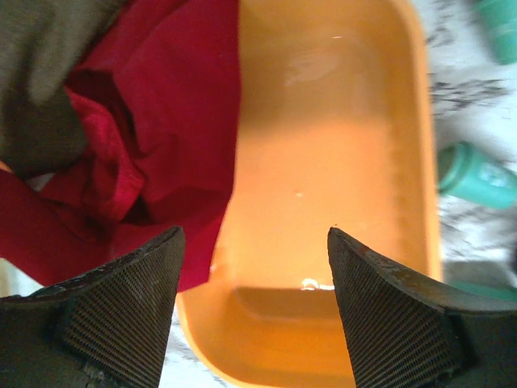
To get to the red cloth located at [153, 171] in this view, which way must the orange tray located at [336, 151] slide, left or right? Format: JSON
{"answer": "left"}
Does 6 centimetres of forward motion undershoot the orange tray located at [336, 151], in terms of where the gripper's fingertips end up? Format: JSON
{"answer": true}
